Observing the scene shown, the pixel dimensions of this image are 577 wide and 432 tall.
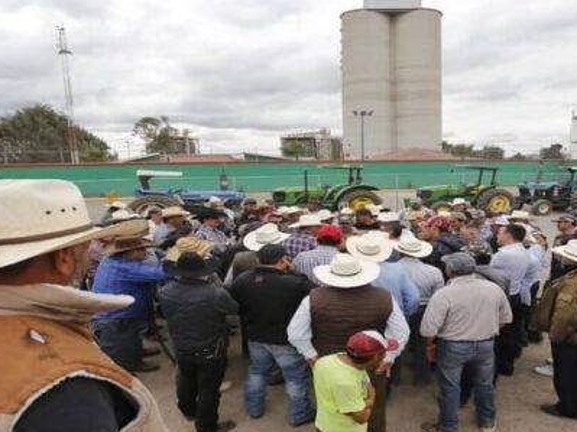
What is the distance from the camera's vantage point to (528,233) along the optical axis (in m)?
5.81

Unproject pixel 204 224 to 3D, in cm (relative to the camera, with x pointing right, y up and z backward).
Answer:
(-112, -12, -674)

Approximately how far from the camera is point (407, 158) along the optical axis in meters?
36.6

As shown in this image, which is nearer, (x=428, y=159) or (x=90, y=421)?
(x=90, y=421)

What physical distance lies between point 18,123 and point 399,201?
40038 millimetres

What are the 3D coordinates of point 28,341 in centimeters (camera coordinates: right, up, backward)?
(-56, -28, -110)

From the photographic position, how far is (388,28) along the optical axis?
2096 inches

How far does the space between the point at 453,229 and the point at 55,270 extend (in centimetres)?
630

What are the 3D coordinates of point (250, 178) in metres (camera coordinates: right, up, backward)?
(-2.05, 2.18, -28.24)

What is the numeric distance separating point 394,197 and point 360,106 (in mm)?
30433

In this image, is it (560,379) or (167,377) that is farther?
(167,377)

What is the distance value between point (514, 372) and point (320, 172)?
82.3 ft

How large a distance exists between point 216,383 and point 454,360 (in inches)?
75.2

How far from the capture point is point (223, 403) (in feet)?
14.8

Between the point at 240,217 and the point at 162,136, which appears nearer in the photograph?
the point at 240,217

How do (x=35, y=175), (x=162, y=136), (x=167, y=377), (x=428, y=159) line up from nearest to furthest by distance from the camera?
1. (x=167, y=377)
2. (x=35, y=175)
3. (x=428, y=159)
4. (x=162, y=136)

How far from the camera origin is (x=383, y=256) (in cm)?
428

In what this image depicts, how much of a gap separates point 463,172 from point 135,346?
30069 mm

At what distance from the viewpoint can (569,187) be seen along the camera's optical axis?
628 inches

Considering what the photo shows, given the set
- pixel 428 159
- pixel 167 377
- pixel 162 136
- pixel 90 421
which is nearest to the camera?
pixel 90 421

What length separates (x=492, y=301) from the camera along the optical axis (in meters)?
3.48

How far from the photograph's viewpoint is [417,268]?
4.44 m

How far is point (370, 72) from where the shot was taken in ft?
173
